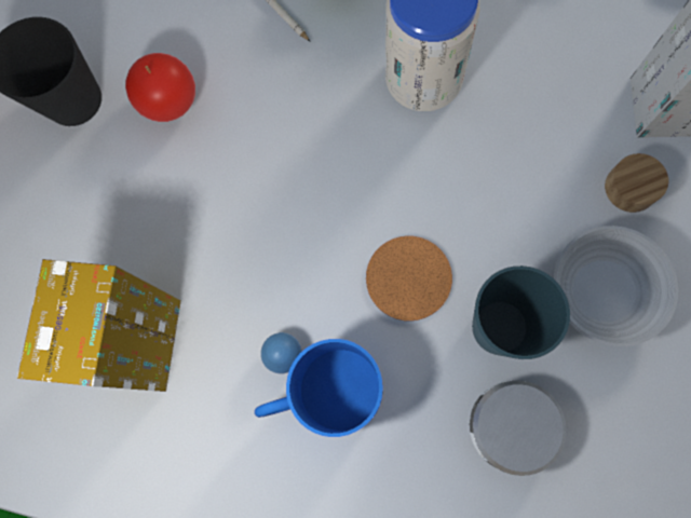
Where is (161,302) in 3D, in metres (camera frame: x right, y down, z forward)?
(-0.173, 0.041, 0.608)

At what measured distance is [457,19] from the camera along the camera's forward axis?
55.4 cm

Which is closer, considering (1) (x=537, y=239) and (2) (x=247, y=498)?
(2) (x=247, y=498)

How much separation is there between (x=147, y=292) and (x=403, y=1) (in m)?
0.341

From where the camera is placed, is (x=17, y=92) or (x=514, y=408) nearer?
(x=514, y=408)

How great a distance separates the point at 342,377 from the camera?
0.633 meters

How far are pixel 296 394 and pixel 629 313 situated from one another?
337mm

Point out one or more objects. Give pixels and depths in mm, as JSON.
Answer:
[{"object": "ball", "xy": [280, 352], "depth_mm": 606}, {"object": "cup", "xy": [520, 313], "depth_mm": 637}, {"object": "cylinder", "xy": [636, 182], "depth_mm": 636}, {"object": "mug", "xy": [330, 389], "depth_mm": 631}]

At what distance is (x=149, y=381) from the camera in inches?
23.44

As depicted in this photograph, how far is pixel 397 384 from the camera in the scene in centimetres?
63.2

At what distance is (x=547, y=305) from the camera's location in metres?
0.571

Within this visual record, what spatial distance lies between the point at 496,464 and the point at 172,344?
1.092 feet

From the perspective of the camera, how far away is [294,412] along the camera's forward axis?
0.550 metres

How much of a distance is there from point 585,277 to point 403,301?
185mm

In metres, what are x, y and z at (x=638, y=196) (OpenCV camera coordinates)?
(0.292, -0.062, 0.633)

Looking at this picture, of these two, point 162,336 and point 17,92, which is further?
point 17,92

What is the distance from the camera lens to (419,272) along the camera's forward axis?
0.652 m

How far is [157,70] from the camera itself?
653 millimetres
